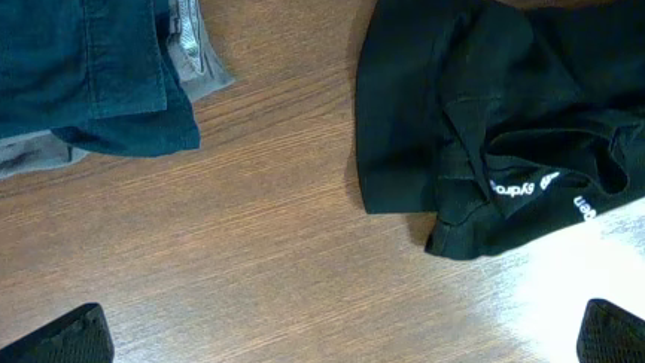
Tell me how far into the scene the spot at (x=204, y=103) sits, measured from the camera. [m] 0.383 m
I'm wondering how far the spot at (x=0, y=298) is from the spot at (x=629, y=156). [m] 0.533 m
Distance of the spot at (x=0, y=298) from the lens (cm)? 39.5 cm
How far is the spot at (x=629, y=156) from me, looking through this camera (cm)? 40.7 cm
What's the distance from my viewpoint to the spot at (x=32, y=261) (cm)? 39.3 cm
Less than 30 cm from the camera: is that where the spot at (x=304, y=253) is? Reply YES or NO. NO
